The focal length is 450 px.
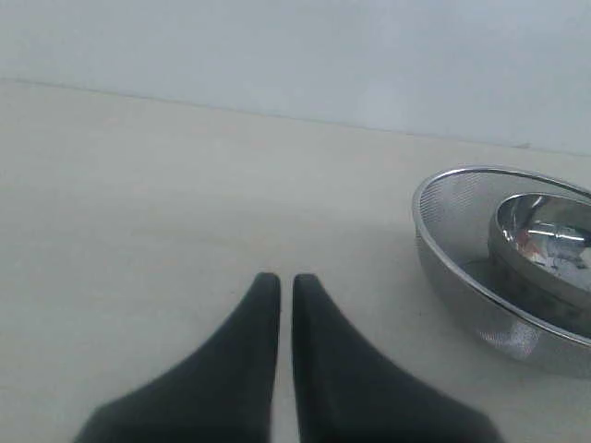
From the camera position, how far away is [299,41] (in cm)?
58.5

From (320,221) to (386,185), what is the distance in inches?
4.57

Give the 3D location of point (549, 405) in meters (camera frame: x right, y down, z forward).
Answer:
(0.167, 0.134, 0.299)

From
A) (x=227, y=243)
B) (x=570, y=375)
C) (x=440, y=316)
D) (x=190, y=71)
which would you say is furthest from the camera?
(x=190, y=71)

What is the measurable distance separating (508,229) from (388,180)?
17.6 cm

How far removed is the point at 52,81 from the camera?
64.2 cm

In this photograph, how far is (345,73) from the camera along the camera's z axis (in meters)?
0.602

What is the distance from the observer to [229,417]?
0.173ft

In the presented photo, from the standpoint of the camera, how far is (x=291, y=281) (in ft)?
0.348

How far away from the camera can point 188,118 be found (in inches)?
23.70

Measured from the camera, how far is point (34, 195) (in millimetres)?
422

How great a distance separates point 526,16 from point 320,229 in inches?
14.67

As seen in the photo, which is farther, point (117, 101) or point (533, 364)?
point (117, 101)

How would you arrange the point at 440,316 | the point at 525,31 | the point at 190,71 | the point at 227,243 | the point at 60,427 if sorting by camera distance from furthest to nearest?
the point at 190,71, the point at 525,31, the point at 227,243, the point at 440,316, the point at 60,427

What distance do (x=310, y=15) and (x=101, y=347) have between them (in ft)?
1.466

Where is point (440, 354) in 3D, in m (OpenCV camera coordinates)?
(0.103, 0.109, 0.323)

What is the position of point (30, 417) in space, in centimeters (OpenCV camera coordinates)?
(-14.5, 11.9, 25.2)

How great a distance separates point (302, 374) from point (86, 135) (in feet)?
1.749

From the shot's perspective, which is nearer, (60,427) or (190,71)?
(60,427)

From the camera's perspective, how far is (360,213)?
459mm

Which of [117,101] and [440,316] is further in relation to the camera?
[117,101]

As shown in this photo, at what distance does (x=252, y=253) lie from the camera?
388mm

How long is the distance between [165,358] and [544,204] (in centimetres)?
31.7
